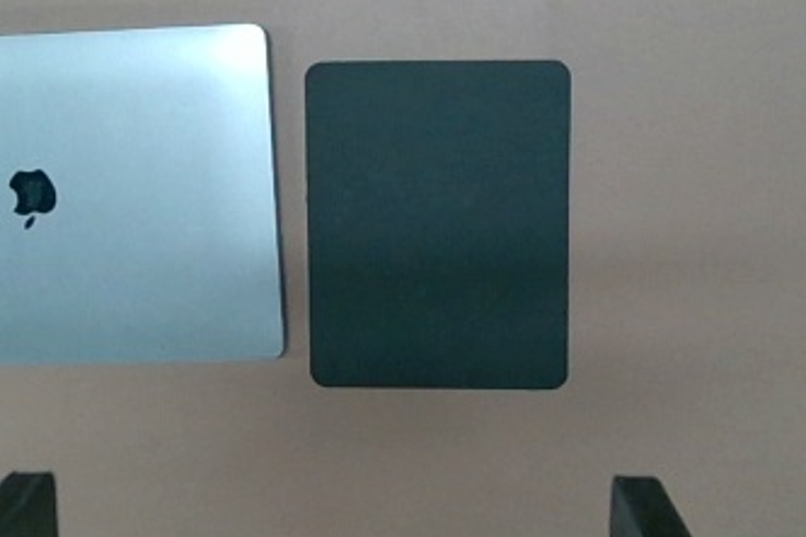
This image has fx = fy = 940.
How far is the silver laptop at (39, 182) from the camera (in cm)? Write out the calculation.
Real size ≈ 20.8 cm
Edges: (32, 34), (48, 360)
Size in pixels = √((48 - 32)² + (360 - 34)²) = 326 px
Depth = focal length × real size / size in pixels = 940 × 20.8 / 326 = 60.0 cm
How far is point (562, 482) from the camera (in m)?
0.595
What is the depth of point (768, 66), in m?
0.562
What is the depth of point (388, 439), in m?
0.599
